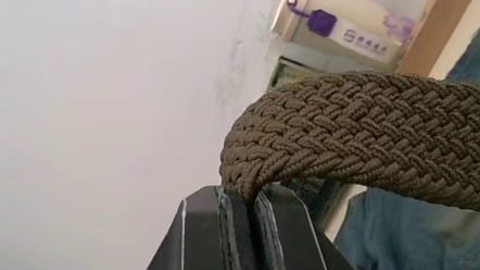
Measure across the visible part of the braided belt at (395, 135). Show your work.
Actual size ≈ 2.5 cm
Opposite edges: (392, 191), (399, 74)
Apparent size = √((399 - 392)² + (191 - 74)²) = 117 px
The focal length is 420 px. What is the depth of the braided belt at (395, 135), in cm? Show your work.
Distance = focal length · actual size / apparent size = 420 · 2.5 / 117 = 9.0 cm
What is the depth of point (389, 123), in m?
0.086
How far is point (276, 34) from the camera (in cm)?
58.0
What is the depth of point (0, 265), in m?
0.918
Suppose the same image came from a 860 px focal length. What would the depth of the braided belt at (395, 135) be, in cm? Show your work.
Distance = focal length · actual size / apparent size = 860 · 2.5 / 117 = 18.4 cm
